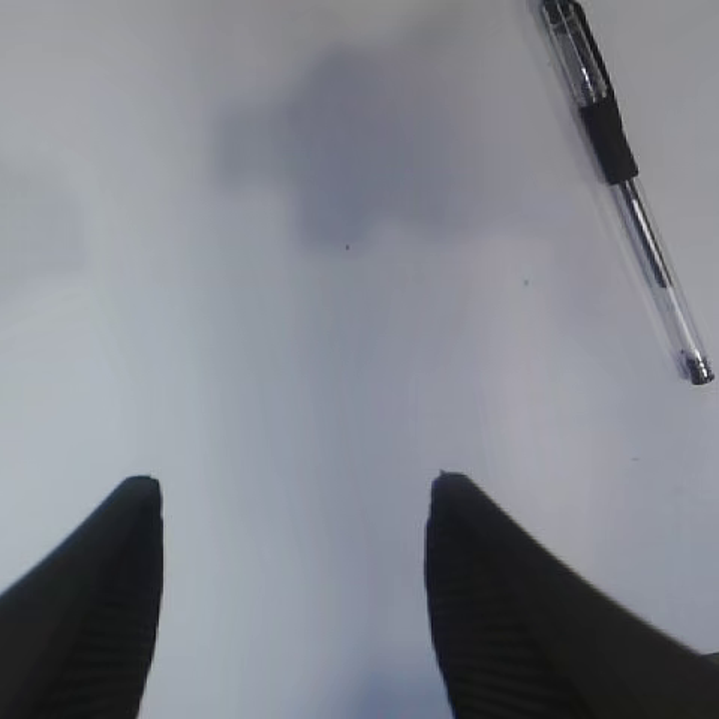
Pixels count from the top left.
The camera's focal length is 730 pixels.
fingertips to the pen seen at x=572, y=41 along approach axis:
0.173 metres.
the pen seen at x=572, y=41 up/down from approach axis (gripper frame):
Up 0.075 metres.
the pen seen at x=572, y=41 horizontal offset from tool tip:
Right 0.096 metres.
